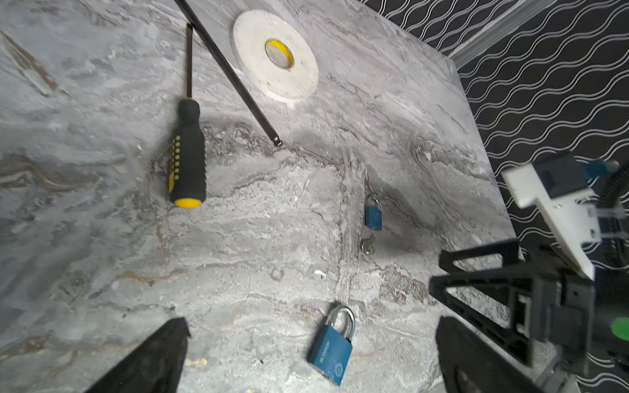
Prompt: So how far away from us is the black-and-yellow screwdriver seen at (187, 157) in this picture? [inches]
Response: About 8.1 inches.

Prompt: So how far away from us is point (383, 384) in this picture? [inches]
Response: About 11.3 inches.

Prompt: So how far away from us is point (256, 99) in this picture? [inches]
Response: About 11.6 inches.

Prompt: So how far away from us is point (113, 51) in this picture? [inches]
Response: About 8.6 inches.

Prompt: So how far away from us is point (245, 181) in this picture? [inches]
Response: About 10.2 inches.

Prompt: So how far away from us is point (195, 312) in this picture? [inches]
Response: About 8.1 inches.

